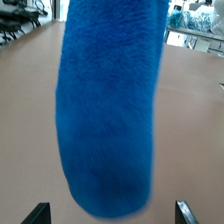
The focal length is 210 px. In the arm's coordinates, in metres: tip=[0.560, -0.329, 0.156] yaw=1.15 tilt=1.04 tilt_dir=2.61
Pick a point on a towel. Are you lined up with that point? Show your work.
Towel: at (109, 102)
Where the gripper would land if it went straight down: (114, 205)
Gap right in the picture ≈ -0.015 m
Gap up in the picture ≈ 0.023 m
Picture right, in the arm's axes = (cos(yaw), sin(yaw)) = (cos(1.15), sin(1.15)) = (0.408, 0.913)
Picture up, in the arm's axes = (-sin(yaw), cos(yaw)) = (-0.913, 0.408)
Move = gap right · picture right + gap up · picture up = -0.015 · (0.408, 0.913) + 0.023 · (-0.913, 0.408) = (-0.027, -0.004) m
Goal = tip + move = (0.560, -0.329) + (-0.027, -0.004) = (0.533, -0.333) m
Length of the move = √((-0.027)² + (-0.004)²) = 0.027 m
Lined up (within 0.02 m)? 0.027 ≥ 0.02, so no
